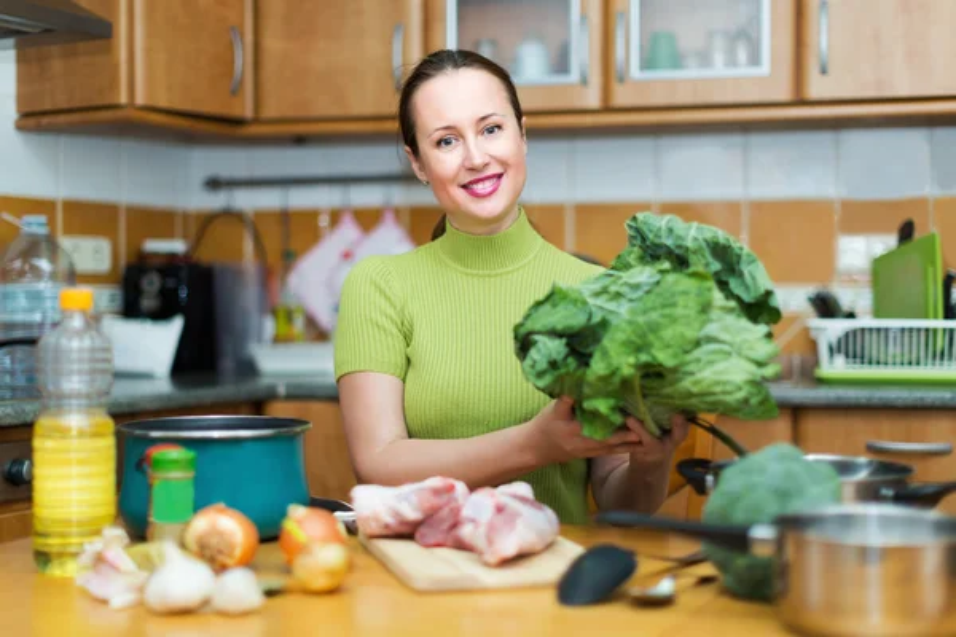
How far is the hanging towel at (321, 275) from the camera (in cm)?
333.2
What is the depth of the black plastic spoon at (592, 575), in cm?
96.4
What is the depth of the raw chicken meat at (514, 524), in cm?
108.0
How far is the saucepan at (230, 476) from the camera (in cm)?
113.6
